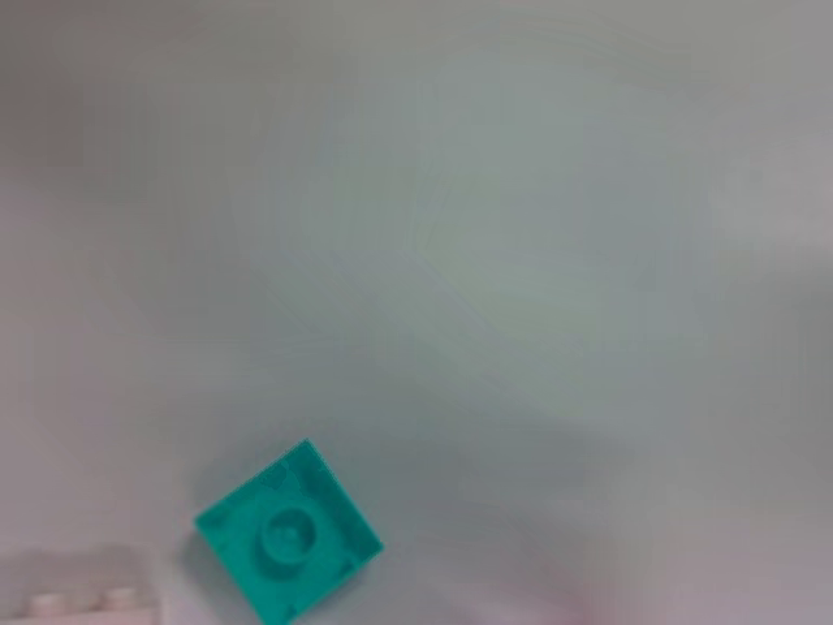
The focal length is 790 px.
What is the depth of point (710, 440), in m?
0.22
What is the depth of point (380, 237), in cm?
21.7
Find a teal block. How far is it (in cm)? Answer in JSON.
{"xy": [290, 537], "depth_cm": 18.8}
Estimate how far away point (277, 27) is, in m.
0.23
